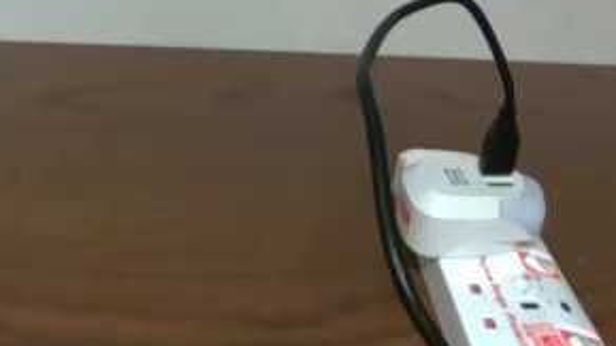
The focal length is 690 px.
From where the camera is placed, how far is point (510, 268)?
0.35 m

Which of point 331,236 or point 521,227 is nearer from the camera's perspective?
point 521,227

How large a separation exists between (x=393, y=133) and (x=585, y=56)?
0.26 m

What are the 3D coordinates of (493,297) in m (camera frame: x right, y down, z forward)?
(0.085, 0.057, 0.330)

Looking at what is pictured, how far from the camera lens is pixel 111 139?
0.46 meters

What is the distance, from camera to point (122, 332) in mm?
318

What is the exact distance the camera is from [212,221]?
395 millimetres

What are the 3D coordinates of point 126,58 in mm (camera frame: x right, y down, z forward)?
(-154, -97, 572)

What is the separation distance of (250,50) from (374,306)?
1.081ft

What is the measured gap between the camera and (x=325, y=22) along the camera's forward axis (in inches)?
23.99

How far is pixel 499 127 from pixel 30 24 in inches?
16.80

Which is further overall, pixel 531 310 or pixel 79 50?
pixel 79 50

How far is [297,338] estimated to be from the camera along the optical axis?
12.76 inches

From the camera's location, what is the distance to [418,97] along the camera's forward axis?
1.799 ft

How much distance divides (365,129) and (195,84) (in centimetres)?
14.4

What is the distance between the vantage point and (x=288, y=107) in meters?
0.52

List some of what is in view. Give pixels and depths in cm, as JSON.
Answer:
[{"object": "white adapter", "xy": [467, 197], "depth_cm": 34.2}, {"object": "socket", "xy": [525, 334], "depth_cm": 31.1}]

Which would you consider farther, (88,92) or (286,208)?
(88,92)
